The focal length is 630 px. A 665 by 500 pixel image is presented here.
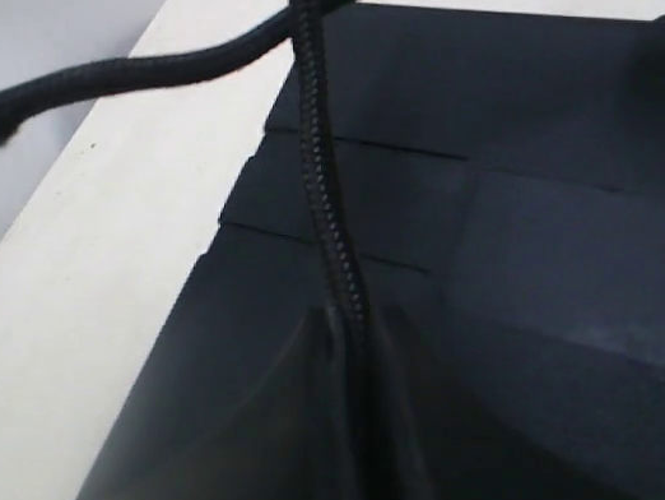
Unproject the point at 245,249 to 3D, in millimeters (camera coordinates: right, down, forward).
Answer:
(-28, 0, 200)

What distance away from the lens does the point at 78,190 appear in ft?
1.090

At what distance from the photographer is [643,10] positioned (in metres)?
0.253

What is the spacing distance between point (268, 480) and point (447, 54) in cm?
17.2

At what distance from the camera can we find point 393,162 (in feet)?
0.635

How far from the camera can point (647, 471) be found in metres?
0.139

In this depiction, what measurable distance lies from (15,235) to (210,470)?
310mm

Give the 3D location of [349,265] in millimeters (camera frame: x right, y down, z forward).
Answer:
(4, 3, 130)

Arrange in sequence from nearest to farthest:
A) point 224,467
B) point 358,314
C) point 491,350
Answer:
1. point 224,467
2. point 358,314
3. point 491,350

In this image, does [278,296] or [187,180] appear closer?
[278,296]

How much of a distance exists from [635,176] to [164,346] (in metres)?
0.144

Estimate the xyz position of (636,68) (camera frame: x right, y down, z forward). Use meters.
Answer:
(0.089, -0.053, 0.178)

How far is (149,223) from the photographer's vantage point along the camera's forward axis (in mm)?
304

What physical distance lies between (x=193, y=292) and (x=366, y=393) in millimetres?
106

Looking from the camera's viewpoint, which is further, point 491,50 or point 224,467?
point 491,50

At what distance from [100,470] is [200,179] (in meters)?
0.152

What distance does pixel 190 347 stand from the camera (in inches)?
7.56

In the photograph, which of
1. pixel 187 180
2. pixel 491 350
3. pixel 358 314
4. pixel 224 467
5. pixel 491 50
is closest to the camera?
pixel 224 467

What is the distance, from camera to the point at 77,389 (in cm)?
27.8

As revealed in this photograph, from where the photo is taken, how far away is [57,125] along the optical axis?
34.7 centimetres

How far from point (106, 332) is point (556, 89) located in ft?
0.697

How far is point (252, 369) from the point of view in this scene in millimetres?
180

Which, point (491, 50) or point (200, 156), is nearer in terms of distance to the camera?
point (491, 50)
